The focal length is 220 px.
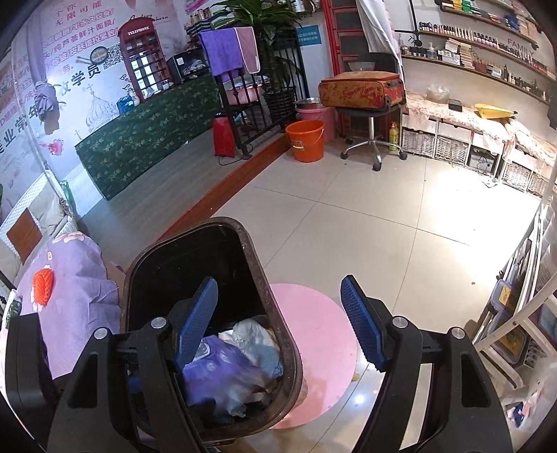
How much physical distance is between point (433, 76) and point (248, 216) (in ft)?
5.883

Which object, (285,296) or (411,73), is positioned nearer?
(285,296)

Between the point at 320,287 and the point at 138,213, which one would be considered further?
the point at 138,213

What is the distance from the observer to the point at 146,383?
42 millimetres

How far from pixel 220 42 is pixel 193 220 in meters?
1.164

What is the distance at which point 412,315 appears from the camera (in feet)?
2.154

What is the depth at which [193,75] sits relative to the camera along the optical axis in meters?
2.166

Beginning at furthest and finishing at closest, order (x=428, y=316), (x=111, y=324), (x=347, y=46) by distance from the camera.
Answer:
1. (x=347, y=46)
2. (x=428, y=316)
3. (x=111, y=324)

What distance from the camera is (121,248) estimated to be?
1.163m

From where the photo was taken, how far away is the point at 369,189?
121.7 cm

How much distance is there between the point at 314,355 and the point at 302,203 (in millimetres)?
972

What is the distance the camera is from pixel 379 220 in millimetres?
1028

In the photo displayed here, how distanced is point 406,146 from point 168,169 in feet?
6.899

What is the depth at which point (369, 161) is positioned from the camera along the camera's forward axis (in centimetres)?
143.9

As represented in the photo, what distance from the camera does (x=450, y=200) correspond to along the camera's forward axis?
3.249ft

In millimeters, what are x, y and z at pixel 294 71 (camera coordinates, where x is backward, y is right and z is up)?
(-1772, 159, 1539)

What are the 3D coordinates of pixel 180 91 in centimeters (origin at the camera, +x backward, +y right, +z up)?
(-205.4, -118.5, 161.3)

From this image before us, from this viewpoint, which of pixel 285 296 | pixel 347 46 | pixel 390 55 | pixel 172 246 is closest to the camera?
pixel 172 246

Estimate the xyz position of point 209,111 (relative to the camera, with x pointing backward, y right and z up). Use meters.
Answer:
(-2.448, -0.904, 1.491)

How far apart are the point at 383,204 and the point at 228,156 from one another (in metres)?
1.216

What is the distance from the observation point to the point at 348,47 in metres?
1.219

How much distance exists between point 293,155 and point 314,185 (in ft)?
1.398

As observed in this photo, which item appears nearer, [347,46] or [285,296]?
[285,296]
